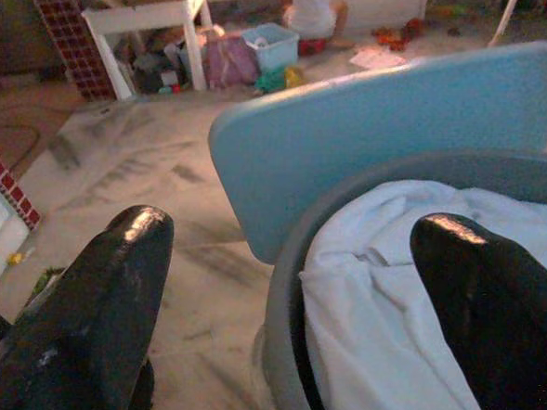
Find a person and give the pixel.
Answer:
(317, 7)

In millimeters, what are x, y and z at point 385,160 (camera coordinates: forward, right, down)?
(369, 111, -44)

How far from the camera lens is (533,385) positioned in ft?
0.202

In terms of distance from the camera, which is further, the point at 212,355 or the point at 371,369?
the point at 212,355

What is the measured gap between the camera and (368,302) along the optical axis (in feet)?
0.735

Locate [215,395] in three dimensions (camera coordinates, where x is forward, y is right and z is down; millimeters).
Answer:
(804, -125, 414)

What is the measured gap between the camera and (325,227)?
10.24 inches

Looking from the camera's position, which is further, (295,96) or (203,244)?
(203,244)

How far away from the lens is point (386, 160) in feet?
1.210

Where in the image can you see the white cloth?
(382, 289)

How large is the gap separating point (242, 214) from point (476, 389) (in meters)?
0.304

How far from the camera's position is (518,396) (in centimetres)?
6.5

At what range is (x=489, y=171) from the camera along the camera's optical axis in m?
0.332

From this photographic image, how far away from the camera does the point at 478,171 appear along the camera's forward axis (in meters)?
0.333

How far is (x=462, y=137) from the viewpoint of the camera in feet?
1.249

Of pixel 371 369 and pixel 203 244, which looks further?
pixel 203 244

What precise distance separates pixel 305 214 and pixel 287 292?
8.1cm

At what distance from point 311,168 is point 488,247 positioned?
28.6 centimetres
